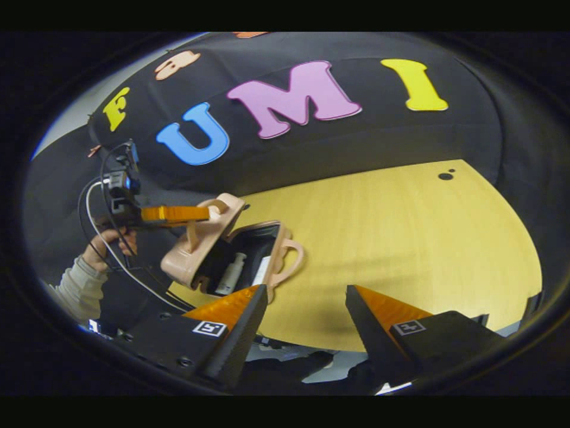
1. Work out how far the wooden table at (395, 238) is from the camera's viewpoint. (in millimetres) Format: JSON
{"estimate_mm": 365}
2. How far away from the viewer does pixel (288, 169) sit (millimetres)? Format: JSON
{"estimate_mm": 686}
3. Report the depth value at the white pump bottle at (233, 271). (in millimetres) Format: JSON
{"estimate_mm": 485}
4. What's the distance to pixel (236, 317) from the camera position (millimetres)? Format: JSON
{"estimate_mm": 88}
5. In three-dimensional space, how far apart are pixel (306, 203) and the wooden table at (395, 238) (millimetres)? Format: JSON
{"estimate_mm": 351}
6. Estimate the camera's range to pixel (217, 323). (in millimetres) Format: JSON
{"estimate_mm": 73}
